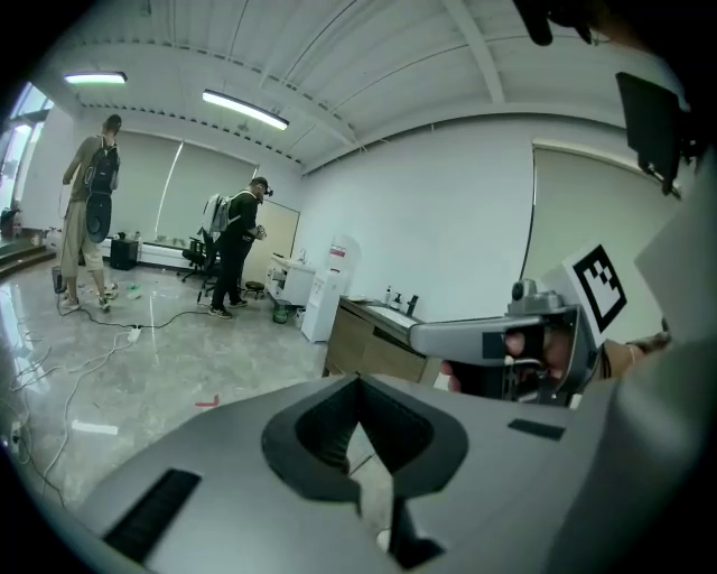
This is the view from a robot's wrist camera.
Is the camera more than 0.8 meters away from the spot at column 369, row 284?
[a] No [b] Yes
[b]
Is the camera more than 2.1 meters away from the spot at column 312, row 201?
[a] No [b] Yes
[b]
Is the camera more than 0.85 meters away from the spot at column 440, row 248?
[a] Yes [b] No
[a]
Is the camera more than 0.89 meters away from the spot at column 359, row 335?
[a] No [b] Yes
[b]
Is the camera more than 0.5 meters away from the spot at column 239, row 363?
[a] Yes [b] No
[a]
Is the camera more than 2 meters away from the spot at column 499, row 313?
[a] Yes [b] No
[b]
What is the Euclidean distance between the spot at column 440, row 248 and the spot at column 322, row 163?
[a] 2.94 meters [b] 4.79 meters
[a]
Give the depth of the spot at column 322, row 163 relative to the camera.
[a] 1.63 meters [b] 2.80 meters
[b]
